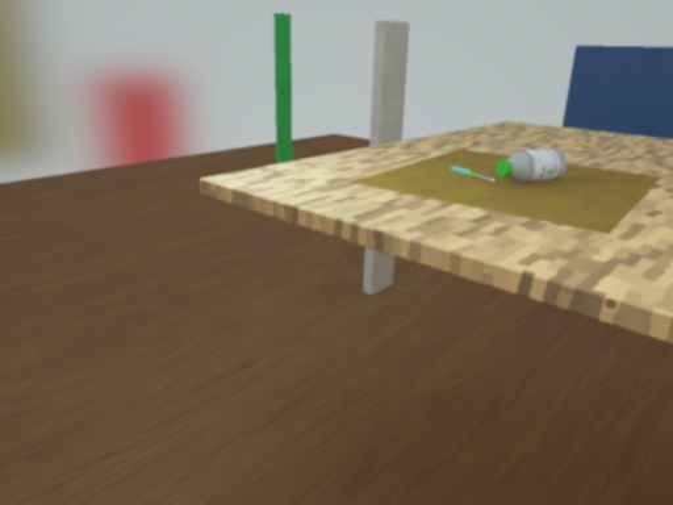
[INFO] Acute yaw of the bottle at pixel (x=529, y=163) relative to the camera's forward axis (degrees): 67°
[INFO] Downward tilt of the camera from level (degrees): 21°
